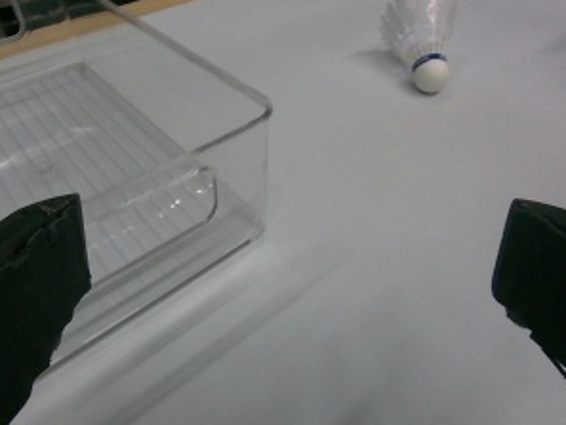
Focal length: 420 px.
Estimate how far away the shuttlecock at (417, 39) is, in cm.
33.0
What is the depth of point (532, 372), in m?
0.173
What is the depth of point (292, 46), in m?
0.377
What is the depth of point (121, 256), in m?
0.214
